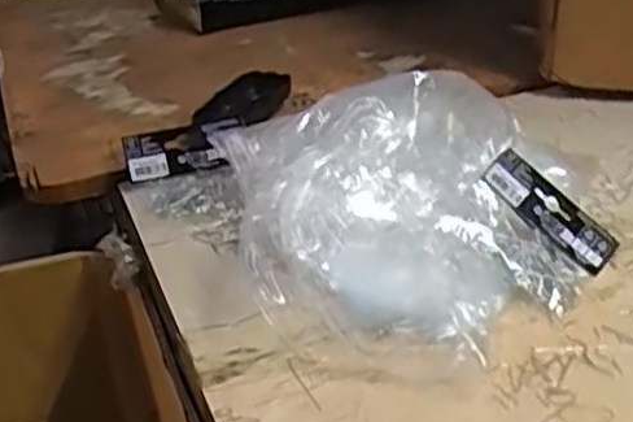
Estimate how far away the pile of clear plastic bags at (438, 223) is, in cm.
59.8
